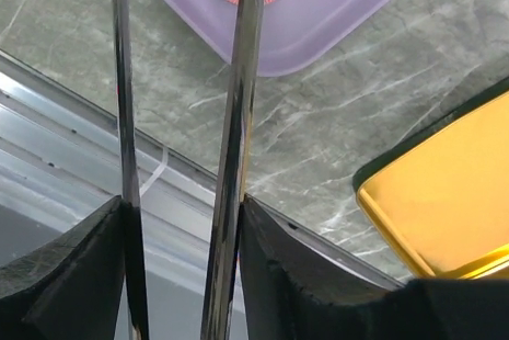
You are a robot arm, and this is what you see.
Splitting the photo down the middle, which half would be safe to throw away if the yellow lid at x=452, y=190 is needed, left or right? Left
If someone looks at a mirrored copy of this photo, which side, left or right, should they search for the yellow lid at x=452, y=190? Left
